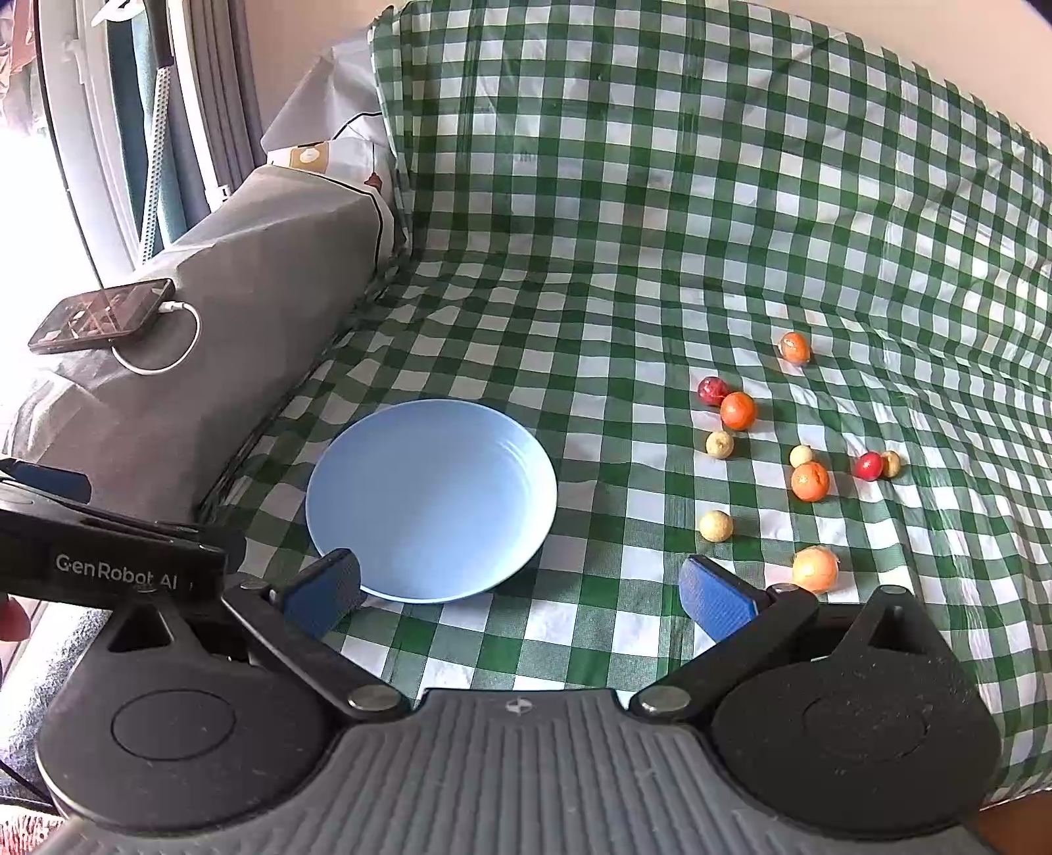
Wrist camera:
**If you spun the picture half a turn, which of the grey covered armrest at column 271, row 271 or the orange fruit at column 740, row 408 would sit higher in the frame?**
the orange fruit

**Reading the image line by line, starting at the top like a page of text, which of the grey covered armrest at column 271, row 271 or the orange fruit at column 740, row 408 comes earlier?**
the grey covered armrest

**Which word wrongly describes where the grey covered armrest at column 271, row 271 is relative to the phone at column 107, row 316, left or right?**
left

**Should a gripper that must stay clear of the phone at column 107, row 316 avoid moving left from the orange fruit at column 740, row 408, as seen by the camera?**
yes

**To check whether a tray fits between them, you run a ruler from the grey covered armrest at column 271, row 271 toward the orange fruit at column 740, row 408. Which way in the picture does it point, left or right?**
right

